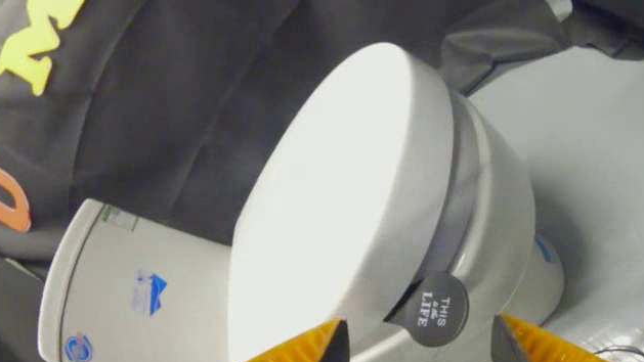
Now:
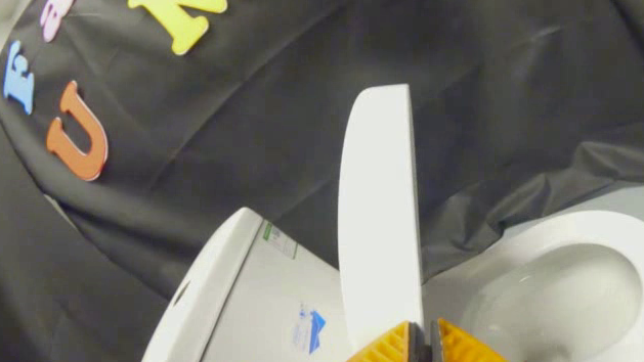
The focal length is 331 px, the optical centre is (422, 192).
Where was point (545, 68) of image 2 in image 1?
out of view
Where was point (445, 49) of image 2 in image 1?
out of view
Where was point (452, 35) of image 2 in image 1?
out of view
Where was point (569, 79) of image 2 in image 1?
out of view
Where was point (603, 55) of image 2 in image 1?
out of view
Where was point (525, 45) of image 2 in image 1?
out of view
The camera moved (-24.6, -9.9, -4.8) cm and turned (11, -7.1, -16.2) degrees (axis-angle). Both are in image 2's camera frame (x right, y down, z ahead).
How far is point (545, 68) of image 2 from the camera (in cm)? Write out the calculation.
Same point in image 1: out of view, so can't triangulate
Depth by eye ≈ 83.9 cm
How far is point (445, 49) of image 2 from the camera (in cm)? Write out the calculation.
Same point in image 1: out of view, so can't triangulate
Depth by eye ≈ 82.2 cm
